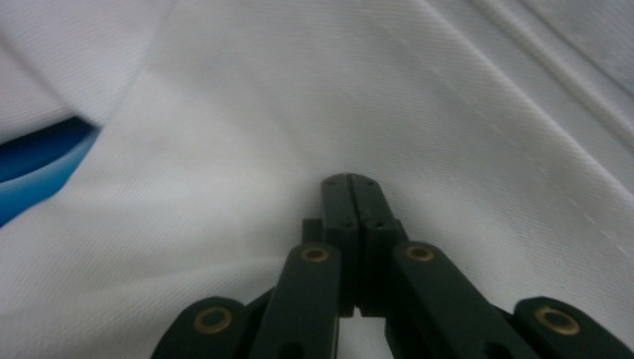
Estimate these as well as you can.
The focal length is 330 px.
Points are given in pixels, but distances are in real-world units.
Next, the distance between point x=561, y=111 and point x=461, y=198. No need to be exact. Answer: approx. 0.04 m
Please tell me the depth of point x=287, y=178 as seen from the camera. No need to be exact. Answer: approx. 0.13 m
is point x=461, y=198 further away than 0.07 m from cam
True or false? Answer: true
